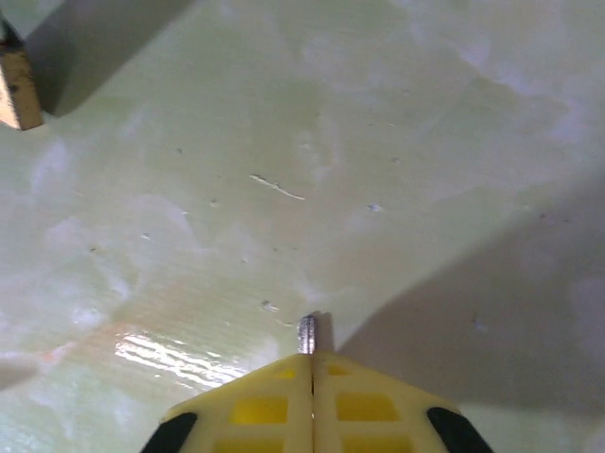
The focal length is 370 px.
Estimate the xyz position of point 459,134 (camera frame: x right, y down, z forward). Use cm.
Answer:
(4.0, -2.4, 9.5)

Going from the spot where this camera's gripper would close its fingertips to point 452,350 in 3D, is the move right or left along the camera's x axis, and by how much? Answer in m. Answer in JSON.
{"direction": "right", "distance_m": 0.035}

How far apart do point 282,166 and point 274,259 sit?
0.026 m

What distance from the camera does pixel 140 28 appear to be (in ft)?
0.366

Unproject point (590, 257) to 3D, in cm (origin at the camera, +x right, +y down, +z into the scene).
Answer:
(7.0, 0.7, 8.9)

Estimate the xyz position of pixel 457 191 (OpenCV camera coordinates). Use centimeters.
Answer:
(3.9, -0.9, 9.5)

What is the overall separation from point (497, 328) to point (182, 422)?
0.246ft

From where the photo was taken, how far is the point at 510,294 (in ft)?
0.298

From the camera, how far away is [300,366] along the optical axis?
8.1cm

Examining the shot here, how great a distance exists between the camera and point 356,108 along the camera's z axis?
0.100m

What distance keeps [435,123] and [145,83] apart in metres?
0.085

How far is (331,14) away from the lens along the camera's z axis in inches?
4.05

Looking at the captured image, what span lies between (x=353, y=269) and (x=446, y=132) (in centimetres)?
4.3

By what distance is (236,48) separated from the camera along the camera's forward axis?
106mm

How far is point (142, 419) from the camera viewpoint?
10.3 centimetres

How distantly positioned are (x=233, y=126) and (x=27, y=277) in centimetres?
7.9

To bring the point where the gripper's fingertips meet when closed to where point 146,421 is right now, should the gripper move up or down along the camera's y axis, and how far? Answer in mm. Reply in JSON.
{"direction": "down", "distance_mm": 19}

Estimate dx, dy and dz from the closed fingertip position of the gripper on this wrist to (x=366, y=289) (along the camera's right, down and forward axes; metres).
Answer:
(0.014, -0.020, 0.004)

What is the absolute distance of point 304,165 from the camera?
101mm

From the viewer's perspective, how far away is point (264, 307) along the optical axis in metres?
0.100

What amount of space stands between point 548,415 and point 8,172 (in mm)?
168

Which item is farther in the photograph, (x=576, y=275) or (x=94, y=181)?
(x=94, y=181)

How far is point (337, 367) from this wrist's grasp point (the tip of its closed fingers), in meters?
0.014
